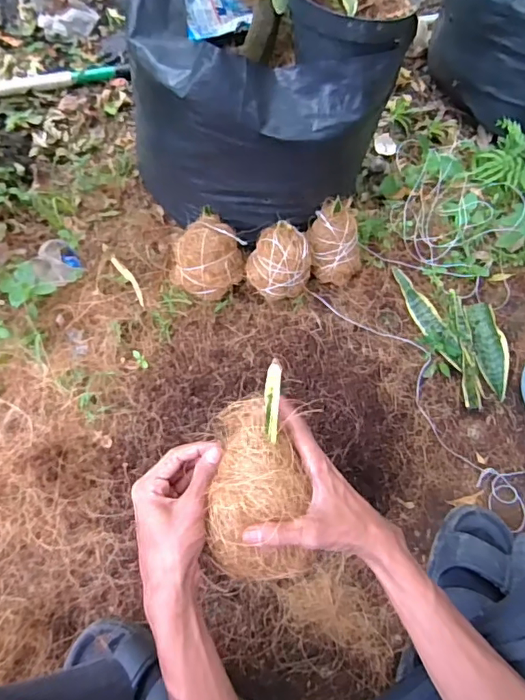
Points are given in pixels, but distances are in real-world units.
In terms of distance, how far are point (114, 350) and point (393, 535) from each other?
0.457 m

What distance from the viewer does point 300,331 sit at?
2.444 feet

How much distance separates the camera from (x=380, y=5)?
562 mm

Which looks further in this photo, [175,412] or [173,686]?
[175,412]

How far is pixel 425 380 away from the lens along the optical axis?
72.6 centimetres

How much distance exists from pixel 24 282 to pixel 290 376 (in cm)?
37.5

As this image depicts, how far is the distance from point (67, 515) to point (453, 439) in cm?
52.0

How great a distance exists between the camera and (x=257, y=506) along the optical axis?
0.382 meters

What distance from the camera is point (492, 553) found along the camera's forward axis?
1.972 feet

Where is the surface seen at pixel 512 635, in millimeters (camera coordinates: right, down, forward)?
(208, 237, 397)

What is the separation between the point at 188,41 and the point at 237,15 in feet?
0.372

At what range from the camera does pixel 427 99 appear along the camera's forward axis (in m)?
0.966

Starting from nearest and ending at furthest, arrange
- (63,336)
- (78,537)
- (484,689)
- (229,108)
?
1. (484,689)
2. (229,108)
3. (78,537)
4. (63,336)

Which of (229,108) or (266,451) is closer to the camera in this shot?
(266,451)

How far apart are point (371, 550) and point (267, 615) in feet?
0.919

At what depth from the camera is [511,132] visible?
2.692 feet

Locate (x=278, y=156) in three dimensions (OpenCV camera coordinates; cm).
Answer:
(2.3, -23.1, 60.9)

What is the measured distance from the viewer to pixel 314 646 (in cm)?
60.5

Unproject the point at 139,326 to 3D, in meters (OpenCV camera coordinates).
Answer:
(-0.168, -0.032, 0.735)

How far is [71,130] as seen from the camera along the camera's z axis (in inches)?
34.75

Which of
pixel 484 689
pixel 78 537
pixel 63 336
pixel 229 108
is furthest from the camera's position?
pixel 63 336

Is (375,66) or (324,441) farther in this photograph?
(324,441)

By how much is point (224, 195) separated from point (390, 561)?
19.61 inches
